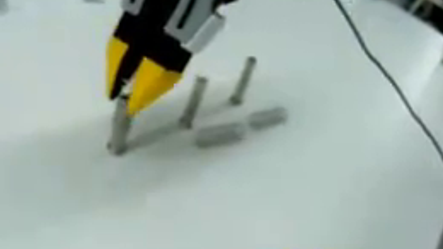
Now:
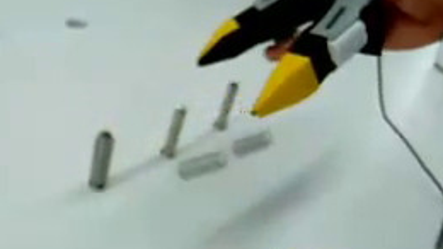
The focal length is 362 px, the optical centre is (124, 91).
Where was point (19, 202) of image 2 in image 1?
[38, 163]
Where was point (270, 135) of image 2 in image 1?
[285, 111]
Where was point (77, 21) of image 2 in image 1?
out of view
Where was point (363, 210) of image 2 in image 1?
[375, 189]
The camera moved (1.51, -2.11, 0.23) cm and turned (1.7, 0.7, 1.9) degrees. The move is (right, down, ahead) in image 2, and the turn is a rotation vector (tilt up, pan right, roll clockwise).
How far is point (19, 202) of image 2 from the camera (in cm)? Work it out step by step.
Same point in image 1: (38, 163)
Lens distortion: too large to triangulate
Depth by eye ~ 27.8 cm
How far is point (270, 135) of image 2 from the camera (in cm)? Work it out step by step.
Same point in image 1: (285, 111)
Lens distortion: too large to triangulate
Depth by eye ~ 39.0 cm
